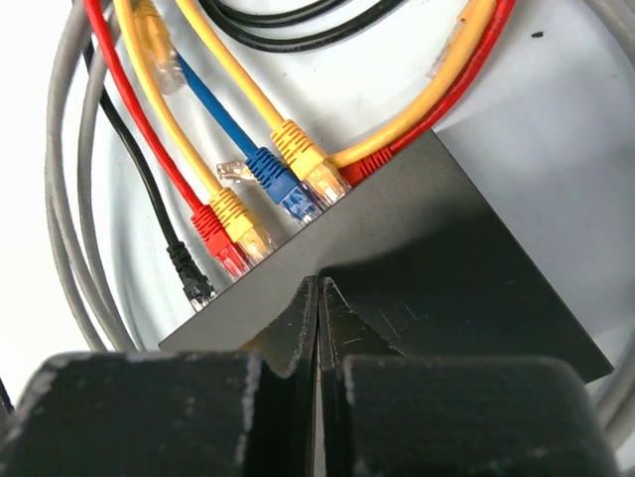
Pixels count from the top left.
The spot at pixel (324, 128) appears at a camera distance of 16.9 centimetres.
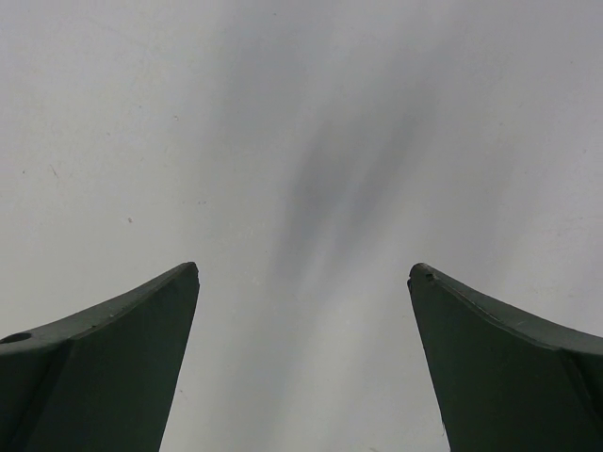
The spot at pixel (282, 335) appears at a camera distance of 28.2 centimetres.
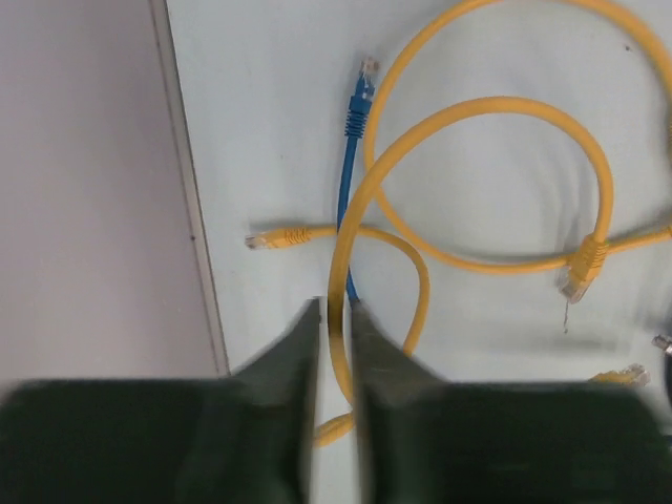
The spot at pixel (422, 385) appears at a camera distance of 7.2 centimetres.
